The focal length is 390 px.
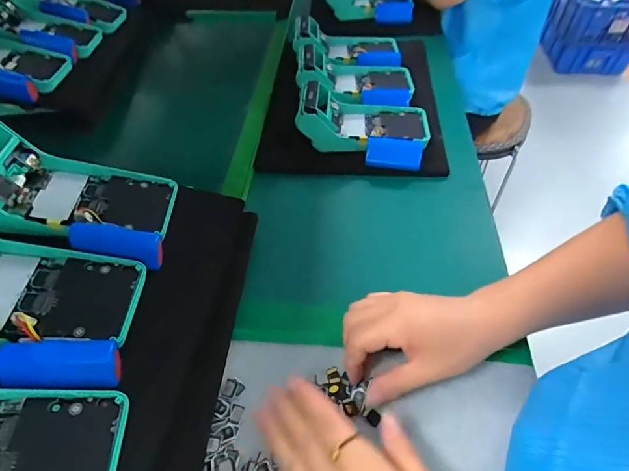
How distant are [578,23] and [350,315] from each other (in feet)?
8.456

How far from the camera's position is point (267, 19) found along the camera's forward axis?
730 mm

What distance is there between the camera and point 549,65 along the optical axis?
2041 mm

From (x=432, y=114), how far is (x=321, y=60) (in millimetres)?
182

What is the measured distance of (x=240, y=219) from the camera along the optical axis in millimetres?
415

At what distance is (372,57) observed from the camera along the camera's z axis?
596 millimetres

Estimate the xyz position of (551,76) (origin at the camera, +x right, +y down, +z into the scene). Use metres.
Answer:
(1.294, -0.870, 2.115)

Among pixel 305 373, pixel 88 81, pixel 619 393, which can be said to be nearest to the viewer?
pixel 619 393

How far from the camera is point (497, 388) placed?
0.319 meters

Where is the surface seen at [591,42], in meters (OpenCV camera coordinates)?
(1.486, -1.036, 2.074)

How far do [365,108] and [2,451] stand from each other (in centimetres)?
49.8

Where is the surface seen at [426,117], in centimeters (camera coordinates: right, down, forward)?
(14.9, -15.6, 51.6)

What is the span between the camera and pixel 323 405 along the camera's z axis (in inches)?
10.37

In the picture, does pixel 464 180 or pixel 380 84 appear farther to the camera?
pixel 380 84

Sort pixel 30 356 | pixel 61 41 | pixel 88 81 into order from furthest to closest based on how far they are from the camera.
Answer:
1. pixel 88 81
2. pixel 61 41
3. pixel 30 356

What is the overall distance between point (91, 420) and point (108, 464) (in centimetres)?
2.9

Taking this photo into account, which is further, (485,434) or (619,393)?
(485,434)

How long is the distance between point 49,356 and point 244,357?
14.9 centimetres

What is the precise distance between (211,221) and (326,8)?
0.561m

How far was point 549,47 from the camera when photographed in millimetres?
2023

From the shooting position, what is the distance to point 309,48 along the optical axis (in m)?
0.557

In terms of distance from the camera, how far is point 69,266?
0.307m

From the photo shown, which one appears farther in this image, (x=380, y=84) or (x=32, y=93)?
(x=380, y=84)
